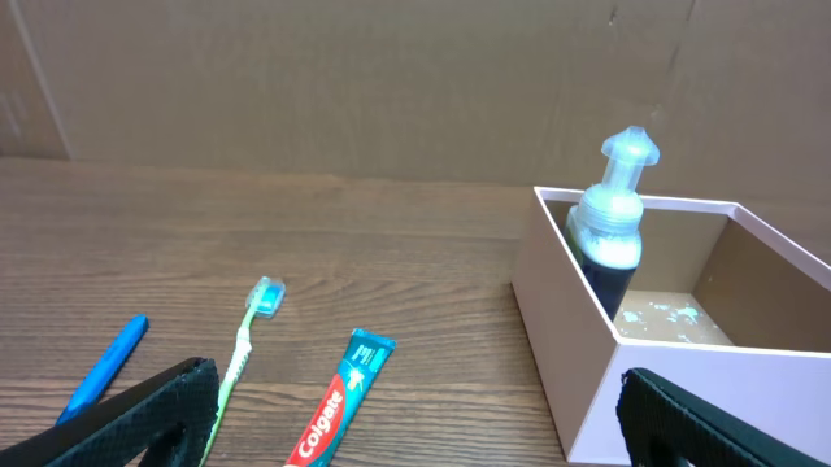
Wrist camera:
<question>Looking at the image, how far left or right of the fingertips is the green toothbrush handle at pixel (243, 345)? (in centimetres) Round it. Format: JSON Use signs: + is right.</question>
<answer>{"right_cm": -13}</answer>
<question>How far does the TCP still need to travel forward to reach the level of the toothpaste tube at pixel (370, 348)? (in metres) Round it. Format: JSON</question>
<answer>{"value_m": 0.17}</answer>
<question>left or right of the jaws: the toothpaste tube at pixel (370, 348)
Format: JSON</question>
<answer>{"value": "left"}</answer>
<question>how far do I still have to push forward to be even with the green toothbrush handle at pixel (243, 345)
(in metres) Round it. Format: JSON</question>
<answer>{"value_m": 0.17}</answer>
